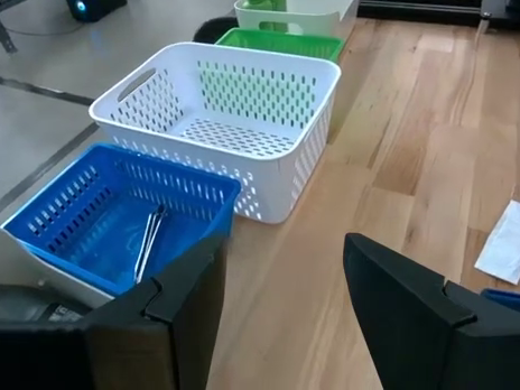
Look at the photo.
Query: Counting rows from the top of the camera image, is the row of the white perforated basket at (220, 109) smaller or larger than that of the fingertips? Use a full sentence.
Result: The row number is smaller for the white perforated basket at (220, 109).
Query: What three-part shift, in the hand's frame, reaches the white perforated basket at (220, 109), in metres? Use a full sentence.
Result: The end effector reaches the white perforated basket at (220, 109) with its fingertips after moving 0.053 meters to the left, 0.001 meters up and 0.335 meters forward.
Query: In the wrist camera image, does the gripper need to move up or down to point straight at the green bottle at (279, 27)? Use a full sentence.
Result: Judging by the wrist camera, the tool tip reaches alignment with the green bottle at (279, 27) by moving up.
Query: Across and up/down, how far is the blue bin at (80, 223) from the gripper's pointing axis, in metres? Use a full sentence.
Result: To center the blue bin at (80, 223) on the tool axis, the gripper moves 0.167 meters to the left and 0.082 meters down.
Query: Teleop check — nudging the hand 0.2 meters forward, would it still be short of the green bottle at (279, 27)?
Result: Yep.
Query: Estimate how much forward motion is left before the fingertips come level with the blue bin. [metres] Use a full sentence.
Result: Counting only the direction the gripper points, the blue bin is ahead of the jaw tips by 0.196 meters.
